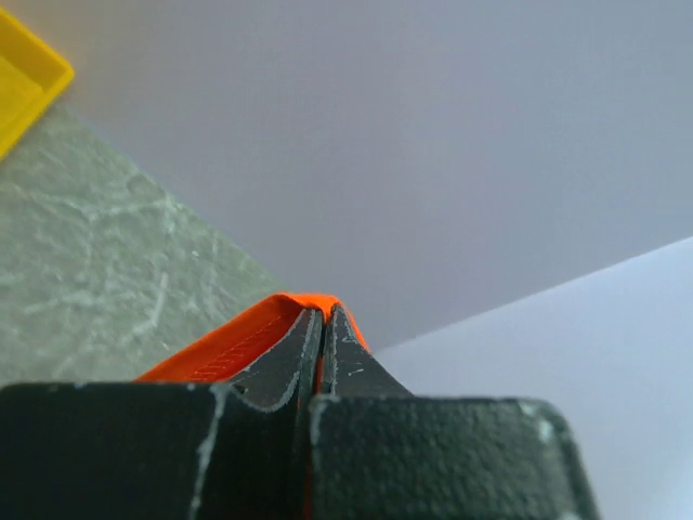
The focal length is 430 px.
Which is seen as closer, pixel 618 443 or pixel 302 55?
pixel 302 55

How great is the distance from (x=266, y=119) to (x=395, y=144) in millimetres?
225

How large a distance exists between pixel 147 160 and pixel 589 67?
2.461 ft

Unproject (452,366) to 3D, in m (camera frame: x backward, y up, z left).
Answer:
(-1.064, -0.261, -0.269)

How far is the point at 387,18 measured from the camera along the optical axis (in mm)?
598

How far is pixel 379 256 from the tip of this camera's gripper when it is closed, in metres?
0.799

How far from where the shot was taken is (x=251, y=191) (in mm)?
811

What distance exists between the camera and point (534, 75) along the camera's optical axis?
0.657 m

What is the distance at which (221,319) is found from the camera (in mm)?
778

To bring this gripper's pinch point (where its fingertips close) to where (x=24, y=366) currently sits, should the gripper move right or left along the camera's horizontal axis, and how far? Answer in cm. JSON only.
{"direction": "left", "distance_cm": 36.4}

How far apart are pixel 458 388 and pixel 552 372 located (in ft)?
0.711

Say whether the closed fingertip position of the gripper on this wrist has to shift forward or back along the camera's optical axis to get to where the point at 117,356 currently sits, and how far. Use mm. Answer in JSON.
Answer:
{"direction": "forward", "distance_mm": 433}

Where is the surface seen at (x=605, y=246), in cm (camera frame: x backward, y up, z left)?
(-92.9, 3.6, -57.7)

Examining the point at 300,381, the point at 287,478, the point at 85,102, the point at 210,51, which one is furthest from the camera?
the point at 85,102

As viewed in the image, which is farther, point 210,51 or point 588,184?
point 588,184

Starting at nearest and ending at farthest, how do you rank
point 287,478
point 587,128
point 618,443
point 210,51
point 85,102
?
1. point 287,478
2. point 210,51
3. point 85,102
4. point 587,128
5. point 618,443

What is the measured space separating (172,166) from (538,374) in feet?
2.838

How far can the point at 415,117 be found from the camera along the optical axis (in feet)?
2.324

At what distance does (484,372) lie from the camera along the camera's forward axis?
100.4 cm

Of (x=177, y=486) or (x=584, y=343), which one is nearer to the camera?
(x=177, y=486)

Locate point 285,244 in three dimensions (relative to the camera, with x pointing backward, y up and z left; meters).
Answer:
(-0.912, 0.040, 0.128)

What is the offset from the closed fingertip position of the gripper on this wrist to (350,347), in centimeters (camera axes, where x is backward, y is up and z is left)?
(4.7, -0.3, -0.7)

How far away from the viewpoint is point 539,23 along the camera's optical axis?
60.3 centimetres

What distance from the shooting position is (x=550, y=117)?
70.9 cm

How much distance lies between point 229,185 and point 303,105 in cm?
21.8

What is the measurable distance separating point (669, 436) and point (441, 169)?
0.620 meters

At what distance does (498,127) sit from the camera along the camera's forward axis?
72.2 centimetres
